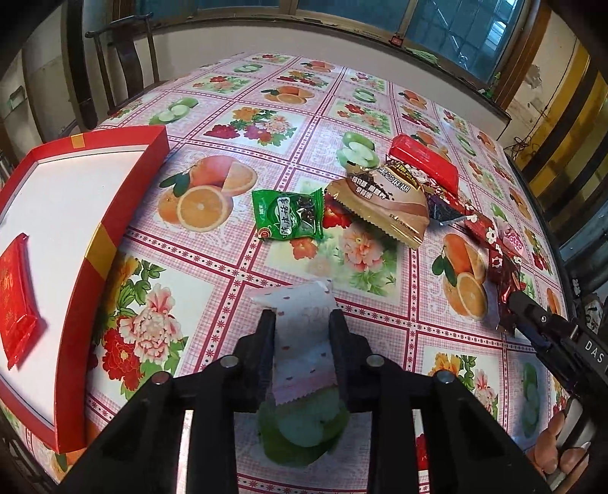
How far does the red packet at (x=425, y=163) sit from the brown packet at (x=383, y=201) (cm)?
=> Around 14.7 cm, point to point.
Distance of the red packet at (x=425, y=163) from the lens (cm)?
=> About 23.5 cm from the camera.
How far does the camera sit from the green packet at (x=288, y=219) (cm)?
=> Estimated at 15.7 cm.
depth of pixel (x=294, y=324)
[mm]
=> 113 mm, roughly.
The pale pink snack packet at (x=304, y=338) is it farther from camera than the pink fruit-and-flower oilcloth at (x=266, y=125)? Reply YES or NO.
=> NO
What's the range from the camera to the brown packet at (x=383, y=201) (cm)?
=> The brown packet at (x=383, y=201) sits about 14.7 cm away.
